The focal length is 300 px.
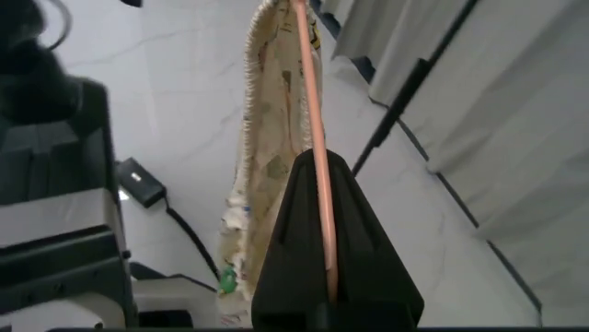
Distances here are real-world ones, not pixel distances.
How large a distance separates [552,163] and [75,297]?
1.45 m

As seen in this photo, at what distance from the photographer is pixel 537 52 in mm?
1094

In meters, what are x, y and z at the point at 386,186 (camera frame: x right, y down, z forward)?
(0.456, 0.096, 1.443)

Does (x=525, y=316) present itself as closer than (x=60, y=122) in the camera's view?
No

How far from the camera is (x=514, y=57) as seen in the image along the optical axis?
1145mm

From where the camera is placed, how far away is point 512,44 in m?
1.15

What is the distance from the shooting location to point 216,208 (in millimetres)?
1174

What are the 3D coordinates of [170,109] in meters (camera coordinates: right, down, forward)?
(-0.586, -0.279, 1.436)

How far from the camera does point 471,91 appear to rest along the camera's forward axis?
4.371 ft

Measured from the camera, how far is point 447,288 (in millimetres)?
1180

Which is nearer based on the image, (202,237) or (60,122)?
(60,122)

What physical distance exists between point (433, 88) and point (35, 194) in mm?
1650

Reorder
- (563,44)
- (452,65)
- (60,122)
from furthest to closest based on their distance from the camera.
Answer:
(452,65) > (563,44) > (60,122)

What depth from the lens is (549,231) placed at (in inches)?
45.41

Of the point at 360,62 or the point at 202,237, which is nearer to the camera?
the point at 202,237

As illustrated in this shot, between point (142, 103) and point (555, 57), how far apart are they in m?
1.71

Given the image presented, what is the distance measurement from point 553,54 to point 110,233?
144.4 cm

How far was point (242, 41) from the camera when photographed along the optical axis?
1.93 metres

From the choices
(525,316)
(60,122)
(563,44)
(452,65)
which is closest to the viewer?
(60,122)

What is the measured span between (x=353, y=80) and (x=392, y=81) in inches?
11.86

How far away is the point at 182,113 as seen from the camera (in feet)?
4.71

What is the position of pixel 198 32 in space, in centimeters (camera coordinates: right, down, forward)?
(-59.6, -85.4, 188.6)

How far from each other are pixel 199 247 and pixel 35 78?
2.665ft
